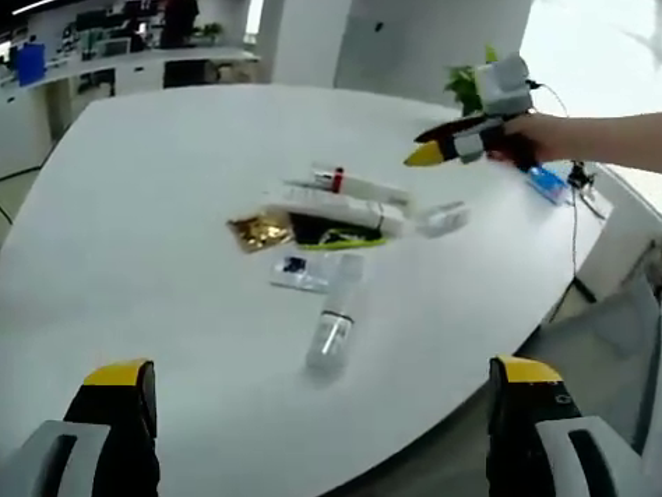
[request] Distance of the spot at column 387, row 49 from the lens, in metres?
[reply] 2.610 metres
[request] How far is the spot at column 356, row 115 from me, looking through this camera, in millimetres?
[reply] 864 millimetres
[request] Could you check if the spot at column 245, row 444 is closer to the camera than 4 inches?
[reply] no
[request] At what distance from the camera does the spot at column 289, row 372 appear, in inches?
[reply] 8.8 inches
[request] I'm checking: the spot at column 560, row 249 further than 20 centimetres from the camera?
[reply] yes
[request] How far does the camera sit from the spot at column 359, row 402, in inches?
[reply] 8.4 inches
